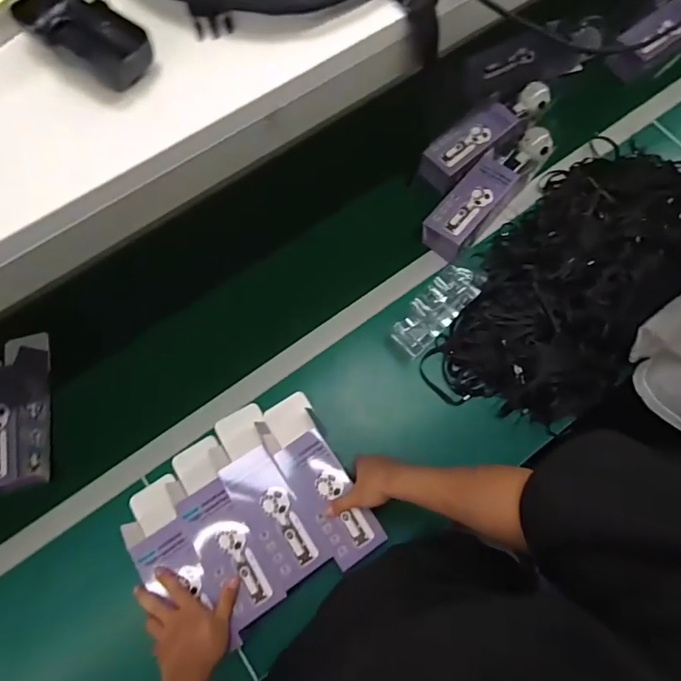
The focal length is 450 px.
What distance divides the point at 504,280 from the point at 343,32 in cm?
52.5

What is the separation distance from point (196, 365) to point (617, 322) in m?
0.728

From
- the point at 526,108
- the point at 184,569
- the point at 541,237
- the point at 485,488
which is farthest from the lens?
the point at 526,108

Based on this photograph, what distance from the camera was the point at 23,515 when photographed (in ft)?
2.357

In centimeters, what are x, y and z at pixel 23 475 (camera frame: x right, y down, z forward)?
(-46.9, 19.9, 69.4)

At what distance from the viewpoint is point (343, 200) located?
35.74 inches

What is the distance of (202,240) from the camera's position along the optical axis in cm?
82.5

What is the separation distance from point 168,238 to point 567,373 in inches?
27.52

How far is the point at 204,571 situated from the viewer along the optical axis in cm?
64.5

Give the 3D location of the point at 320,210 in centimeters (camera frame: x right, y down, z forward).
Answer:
(-3.9, -26.2, 90.4)

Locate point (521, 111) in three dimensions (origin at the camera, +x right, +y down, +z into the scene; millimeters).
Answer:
(359, -455, 872)

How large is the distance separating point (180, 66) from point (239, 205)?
492 mm

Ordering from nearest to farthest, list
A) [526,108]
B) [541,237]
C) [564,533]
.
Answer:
[564,533] < [541,237] < [526,108]

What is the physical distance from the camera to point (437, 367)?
0.775 metres

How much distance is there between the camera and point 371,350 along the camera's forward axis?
79.3 centimetres

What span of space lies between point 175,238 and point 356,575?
1.994ft

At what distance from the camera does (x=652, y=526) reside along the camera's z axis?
27.5 cm

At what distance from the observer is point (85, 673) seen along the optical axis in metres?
0.680

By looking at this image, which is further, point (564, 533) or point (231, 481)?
point (231, 481)

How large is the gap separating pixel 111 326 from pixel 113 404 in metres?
0.130

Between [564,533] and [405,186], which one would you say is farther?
[405,186]

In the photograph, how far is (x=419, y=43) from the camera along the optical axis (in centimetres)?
37.9

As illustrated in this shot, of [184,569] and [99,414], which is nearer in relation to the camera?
[184,569]
